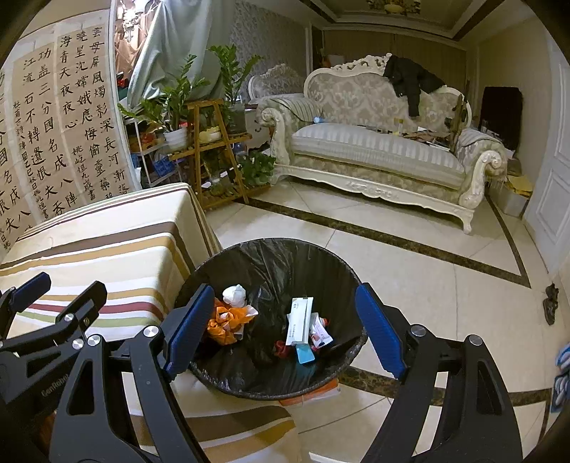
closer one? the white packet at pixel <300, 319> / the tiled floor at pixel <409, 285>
the white packet

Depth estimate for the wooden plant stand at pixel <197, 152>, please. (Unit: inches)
46.9 in

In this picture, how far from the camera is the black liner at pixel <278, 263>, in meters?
0.378 m

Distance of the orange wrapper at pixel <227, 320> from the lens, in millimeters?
281 mm

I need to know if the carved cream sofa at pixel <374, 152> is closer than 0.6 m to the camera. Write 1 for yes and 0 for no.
0

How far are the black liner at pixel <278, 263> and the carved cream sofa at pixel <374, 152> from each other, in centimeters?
119.3 cm

